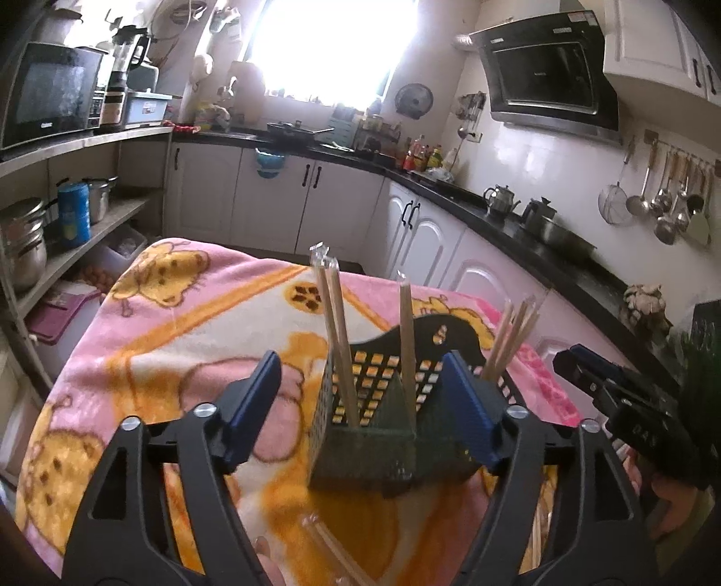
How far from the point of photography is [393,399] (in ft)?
0.724

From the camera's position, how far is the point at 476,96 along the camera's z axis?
152.7 cm

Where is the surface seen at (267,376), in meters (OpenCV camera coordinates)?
(-0.035, 0.033, 0.097)

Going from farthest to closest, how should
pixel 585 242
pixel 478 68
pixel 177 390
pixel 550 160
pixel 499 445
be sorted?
pixel 478 68, pixel 550 160, pixel 585 242, pixel 177 390, pixel 499 445

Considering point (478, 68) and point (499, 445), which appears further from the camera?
point (478, 68)

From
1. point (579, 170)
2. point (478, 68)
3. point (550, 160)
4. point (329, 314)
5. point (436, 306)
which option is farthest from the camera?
point (478, 68)

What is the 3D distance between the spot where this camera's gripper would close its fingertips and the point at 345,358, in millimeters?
75

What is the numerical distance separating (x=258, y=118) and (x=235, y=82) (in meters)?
0.363

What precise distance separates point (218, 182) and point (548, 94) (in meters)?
1.758

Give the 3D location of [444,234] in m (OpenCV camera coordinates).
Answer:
(0.312, -0.196, 0.977)

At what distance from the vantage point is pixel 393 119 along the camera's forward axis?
5.943 feet

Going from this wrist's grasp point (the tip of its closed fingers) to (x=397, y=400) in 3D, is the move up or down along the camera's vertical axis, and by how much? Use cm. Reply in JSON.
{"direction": "down", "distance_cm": 5.7}

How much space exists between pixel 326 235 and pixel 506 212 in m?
1.022

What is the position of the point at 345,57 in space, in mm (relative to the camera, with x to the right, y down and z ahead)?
(-107, -1725, 1560)

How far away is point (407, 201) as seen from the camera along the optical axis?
4.157ft

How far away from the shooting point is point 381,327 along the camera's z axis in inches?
17.82

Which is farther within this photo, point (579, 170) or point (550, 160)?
point (550, 160)

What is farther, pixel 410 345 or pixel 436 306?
pixel 436 306

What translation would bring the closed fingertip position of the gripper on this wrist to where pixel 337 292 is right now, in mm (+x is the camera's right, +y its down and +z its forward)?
(-15, -31, 64)

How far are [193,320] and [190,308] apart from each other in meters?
0.028

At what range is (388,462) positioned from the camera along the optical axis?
0.189 meters

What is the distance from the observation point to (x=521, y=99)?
1.046 metres

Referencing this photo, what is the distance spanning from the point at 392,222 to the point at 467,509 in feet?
4.348

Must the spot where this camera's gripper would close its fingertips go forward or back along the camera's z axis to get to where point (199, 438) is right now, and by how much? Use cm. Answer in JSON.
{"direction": "back", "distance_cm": 7.3}

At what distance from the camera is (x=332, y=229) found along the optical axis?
5.338ft

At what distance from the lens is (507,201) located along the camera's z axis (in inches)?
39.33

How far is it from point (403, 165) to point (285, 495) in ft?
6.337
